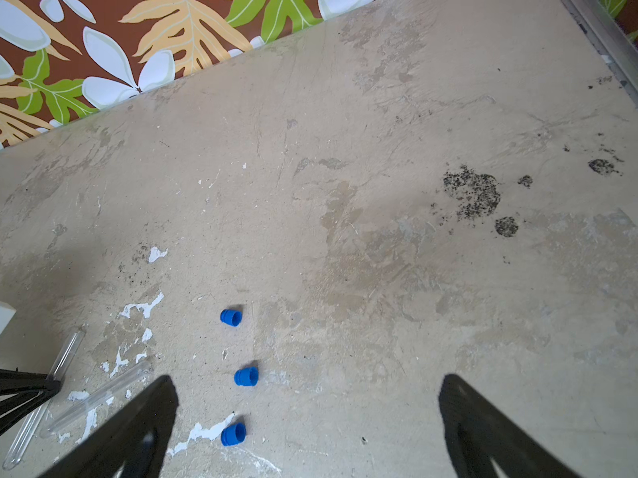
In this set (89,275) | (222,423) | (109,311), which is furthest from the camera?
(89,275)

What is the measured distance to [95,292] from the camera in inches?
14.03

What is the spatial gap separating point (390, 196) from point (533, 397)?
0.641 ft

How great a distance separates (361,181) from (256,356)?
8.25 inches

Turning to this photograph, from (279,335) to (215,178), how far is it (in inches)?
8.81

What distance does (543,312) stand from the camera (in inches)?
8.96

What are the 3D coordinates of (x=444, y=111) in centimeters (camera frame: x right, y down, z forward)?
(14.3, -13.7, 31.5)

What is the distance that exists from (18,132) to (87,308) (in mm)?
551

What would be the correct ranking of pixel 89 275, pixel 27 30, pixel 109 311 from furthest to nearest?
pixel 27 30
pixel 89 275
pixel 109 311

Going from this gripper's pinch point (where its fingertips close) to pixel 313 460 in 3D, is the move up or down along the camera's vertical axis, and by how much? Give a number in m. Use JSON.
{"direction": "down", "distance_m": 0.127}

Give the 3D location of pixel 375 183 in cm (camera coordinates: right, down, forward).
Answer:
(6.3, -5.9, 30.5)

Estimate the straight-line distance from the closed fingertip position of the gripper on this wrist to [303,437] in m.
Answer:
0.182

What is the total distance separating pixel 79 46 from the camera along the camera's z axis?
450 mm

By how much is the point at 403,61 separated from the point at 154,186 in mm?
392

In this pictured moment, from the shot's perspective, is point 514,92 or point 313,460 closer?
point 313,460

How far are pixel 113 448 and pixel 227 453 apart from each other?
0.769ft

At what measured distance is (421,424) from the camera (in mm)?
221

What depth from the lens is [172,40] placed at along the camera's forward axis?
46.0 cm

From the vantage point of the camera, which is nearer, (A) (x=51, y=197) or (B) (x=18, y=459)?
(B) (x=18, y=459)

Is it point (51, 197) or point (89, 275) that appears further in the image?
point (51, 197)

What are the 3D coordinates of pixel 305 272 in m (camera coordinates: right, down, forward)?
(-0.015, 0.034, 0.290)

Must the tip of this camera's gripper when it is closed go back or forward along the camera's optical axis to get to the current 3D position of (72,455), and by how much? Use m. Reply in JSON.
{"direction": "back", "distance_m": 0.037}

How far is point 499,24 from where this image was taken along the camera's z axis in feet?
1.111

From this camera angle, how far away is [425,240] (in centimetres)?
27.0

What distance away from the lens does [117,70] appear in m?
0.493

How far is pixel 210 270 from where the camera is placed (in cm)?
32.1

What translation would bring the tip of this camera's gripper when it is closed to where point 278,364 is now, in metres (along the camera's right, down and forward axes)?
(-0.037, 0.065, 0.169)
